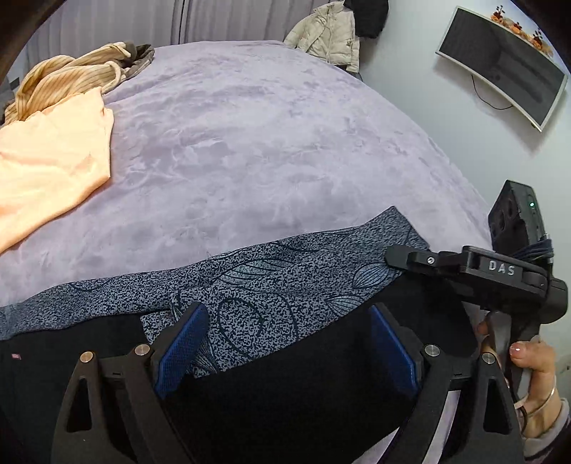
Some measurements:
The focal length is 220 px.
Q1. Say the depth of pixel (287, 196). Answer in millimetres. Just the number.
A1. 224

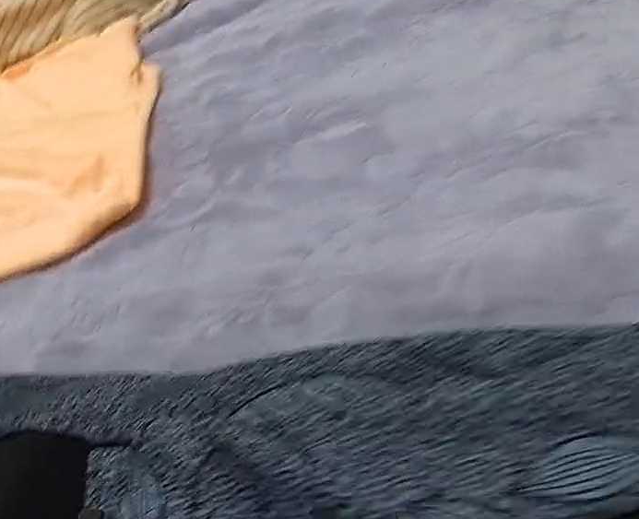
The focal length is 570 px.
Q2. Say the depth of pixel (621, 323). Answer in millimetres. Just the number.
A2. 180

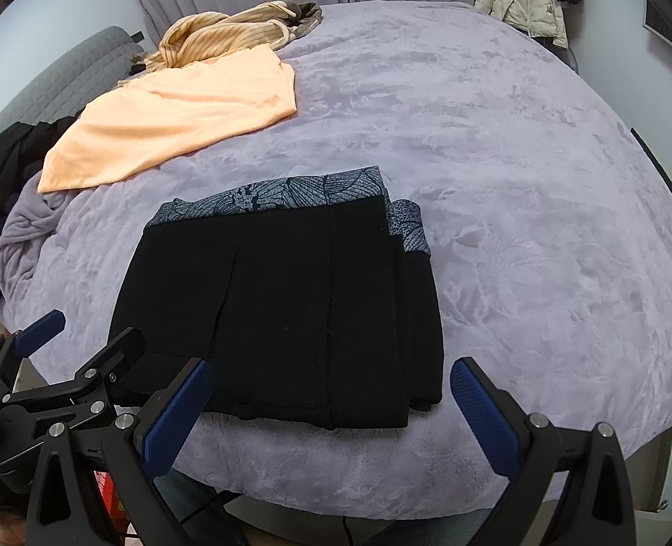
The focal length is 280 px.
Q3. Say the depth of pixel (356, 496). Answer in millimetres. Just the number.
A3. 173

